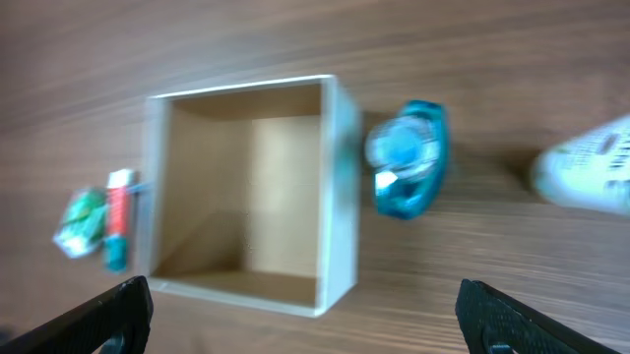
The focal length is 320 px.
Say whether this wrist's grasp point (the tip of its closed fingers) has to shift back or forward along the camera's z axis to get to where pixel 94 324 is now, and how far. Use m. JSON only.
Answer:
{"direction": "back", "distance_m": 0.025}

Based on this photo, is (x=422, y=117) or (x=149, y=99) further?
(x=149, y=99)

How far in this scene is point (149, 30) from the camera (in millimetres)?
477

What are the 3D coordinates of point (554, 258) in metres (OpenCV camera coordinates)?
(0.208, 0.070, 0.271)

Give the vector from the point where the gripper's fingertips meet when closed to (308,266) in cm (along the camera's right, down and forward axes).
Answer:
(-0.4, 6.5, 25.7)

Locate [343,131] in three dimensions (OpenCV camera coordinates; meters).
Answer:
(0.027, -0.039, 0.281)

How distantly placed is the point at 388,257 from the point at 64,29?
2.164ft

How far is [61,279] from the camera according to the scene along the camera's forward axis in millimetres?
502

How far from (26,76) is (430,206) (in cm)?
73.7

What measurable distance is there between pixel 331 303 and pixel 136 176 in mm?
356

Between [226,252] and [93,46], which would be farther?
[93,46]

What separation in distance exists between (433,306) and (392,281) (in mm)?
43

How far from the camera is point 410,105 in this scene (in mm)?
203

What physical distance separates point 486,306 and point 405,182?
117mm

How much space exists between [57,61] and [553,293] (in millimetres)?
776

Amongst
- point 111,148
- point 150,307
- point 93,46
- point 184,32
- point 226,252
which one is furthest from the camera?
point 93,46

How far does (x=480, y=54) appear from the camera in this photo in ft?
1.003

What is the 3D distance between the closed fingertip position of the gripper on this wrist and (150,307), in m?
0.050

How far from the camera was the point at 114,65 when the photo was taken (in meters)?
0.500

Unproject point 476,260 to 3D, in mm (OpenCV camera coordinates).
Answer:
(152, 77, 292)

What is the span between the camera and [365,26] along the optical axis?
351 mm

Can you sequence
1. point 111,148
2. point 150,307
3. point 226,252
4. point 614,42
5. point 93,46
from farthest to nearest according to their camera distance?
point 93,46, point 111,148, point 226,252, point 614,42, point 150,307

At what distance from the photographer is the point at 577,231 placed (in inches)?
10.49

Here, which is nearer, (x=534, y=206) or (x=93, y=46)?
(x=534, y=206)

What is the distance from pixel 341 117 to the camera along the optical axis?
0.274 metres

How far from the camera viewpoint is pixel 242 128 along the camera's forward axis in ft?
1.312

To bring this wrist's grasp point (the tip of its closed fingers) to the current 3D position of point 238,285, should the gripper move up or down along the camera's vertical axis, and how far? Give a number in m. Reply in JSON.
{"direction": "down", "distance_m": 0.071}
